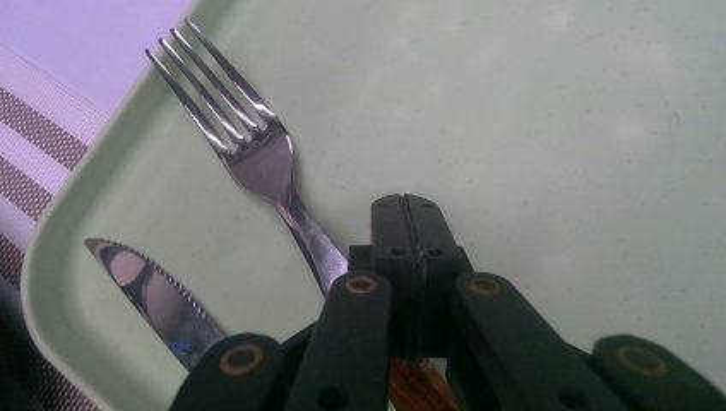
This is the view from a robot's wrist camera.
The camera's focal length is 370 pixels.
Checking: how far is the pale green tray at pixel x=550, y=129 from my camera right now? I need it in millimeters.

115

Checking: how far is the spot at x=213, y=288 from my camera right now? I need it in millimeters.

121

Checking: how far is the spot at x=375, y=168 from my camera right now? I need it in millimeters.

121

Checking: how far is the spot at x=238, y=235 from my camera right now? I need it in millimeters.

123

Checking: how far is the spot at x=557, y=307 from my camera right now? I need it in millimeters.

105

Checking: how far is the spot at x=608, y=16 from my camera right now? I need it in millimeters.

119

